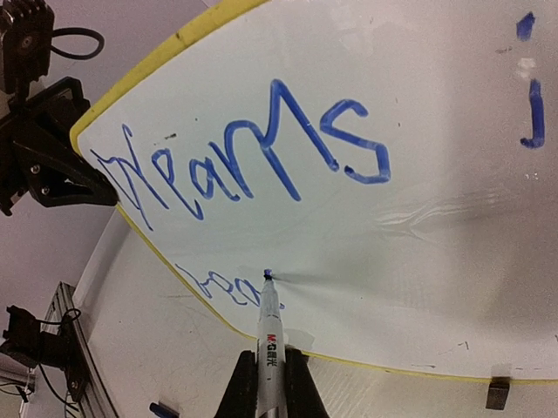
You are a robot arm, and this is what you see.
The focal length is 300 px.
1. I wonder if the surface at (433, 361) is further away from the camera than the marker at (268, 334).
Yes.
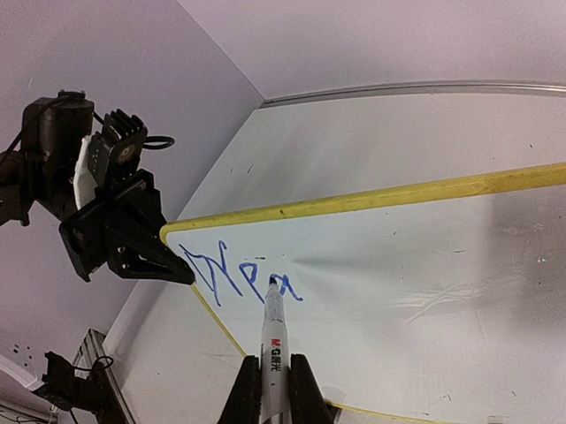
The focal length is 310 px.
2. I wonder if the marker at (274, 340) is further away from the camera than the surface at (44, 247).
No.
